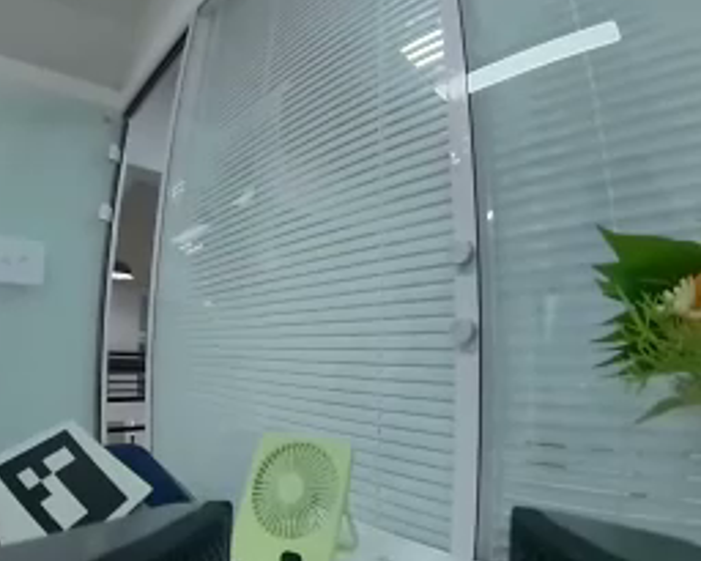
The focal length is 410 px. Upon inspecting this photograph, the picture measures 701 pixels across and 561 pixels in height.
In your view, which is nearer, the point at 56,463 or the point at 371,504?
the point at 56,463

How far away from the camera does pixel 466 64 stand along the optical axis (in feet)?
1.76

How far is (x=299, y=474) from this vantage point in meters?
0.44

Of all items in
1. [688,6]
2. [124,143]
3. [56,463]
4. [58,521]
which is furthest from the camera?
[124,143]

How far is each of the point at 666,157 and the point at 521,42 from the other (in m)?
0.25

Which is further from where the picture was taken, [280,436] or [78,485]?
[280,436]

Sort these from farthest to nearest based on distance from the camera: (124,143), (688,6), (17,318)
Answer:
1. (124,143)
2. (17,318)
3. (688,6)

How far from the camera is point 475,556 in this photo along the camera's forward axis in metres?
0.41

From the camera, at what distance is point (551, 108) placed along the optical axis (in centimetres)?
44.9

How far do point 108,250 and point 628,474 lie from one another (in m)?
2.24

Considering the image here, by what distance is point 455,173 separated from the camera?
517mm

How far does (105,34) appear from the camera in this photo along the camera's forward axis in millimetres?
2091

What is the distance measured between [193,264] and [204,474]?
1.784ft

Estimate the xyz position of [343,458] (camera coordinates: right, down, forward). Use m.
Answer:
(-0.008, 0.201, 0.439)

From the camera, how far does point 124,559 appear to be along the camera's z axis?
0.192 ft

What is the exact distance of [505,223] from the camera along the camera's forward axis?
18.72 inches

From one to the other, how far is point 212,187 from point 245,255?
0.978ft

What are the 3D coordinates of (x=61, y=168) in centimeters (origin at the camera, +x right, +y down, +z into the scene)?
(-145.9, -58.7, 183.4)

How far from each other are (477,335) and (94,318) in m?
1.99

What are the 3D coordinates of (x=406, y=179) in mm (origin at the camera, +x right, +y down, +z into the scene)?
(82, -150, 596)

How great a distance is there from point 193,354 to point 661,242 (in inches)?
39.62

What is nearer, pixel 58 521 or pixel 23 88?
pixel 58 521

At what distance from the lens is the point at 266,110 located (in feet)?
3.03
